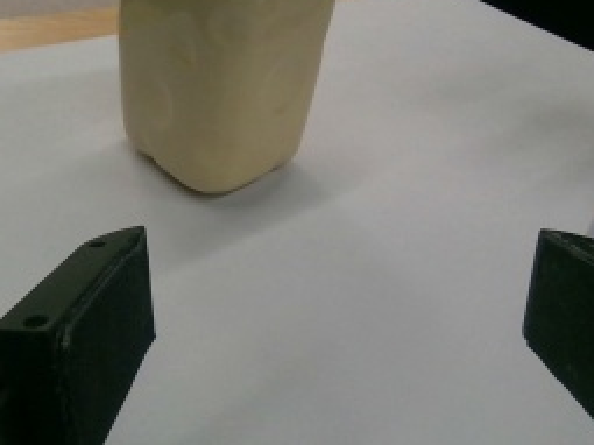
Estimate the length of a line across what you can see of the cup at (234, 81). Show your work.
True span ≈ 9.9 cm
Endpoints: (122, 81), (315, 81)
Span in the image = 315 − 122 = 193 px
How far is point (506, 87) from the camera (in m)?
0.461
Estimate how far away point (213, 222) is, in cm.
26.1
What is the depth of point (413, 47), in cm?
49.3
